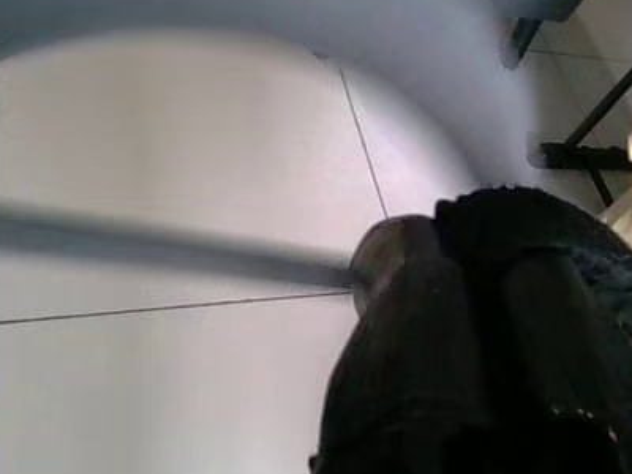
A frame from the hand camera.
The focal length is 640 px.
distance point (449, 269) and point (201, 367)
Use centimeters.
Approx. 79.6 cm.
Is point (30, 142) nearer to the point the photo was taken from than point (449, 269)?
No.
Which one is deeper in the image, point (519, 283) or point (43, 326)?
Point (43, 326).
